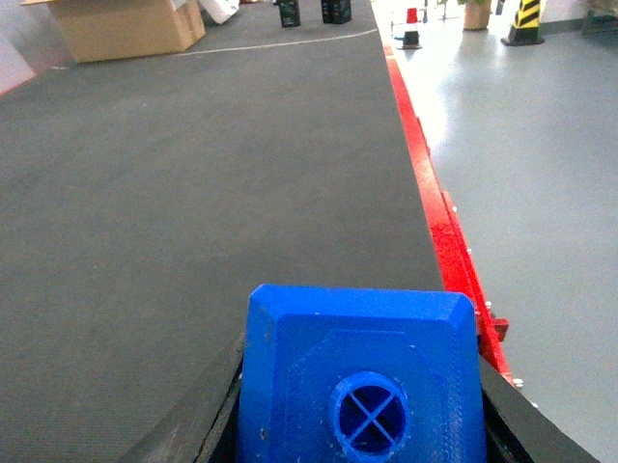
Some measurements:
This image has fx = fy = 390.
The direct distance between the surface at (281, 374) and the surface at (356, 367) works out to 0.5 inches.
Along the camera's viewing axis, the round stud at pixel (364, 381) is 2.6 inches out.
From the camera's viewpoint, the closer of the surface at (271, 63) and the surface at (230, 122) is the surface at (230, 122).
Going straight from the surface at (271, 63) to the round stud at pixel (364, 381) covers 49.4 inches.
